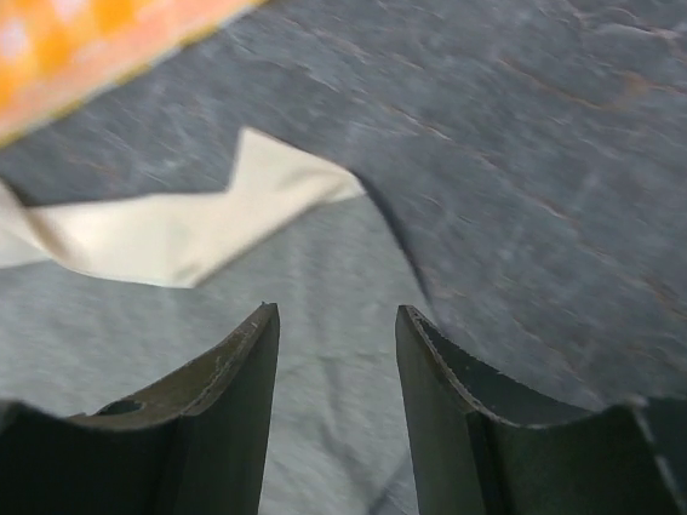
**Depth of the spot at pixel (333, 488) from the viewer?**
Somewhere near 10.8 inches.

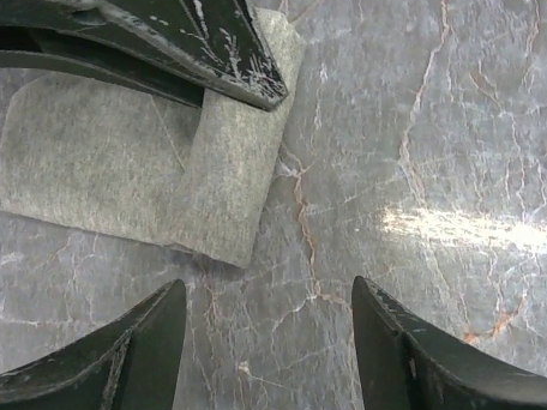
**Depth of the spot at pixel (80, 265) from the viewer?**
Somewhere near 8.4 inches.

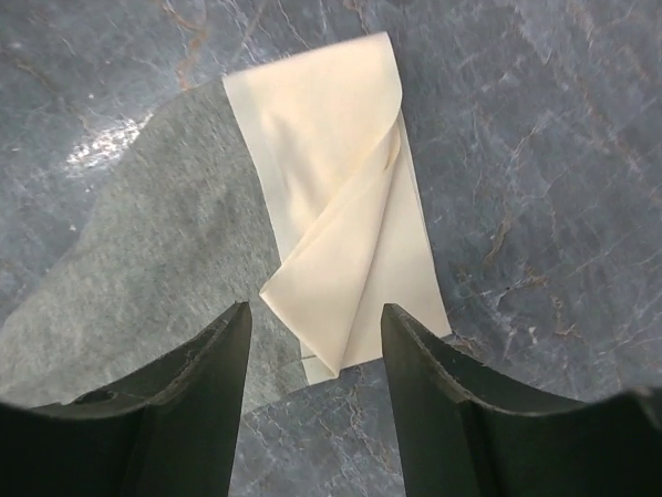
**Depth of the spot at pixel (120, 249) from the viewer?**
Somewhere near 8.0 inches.

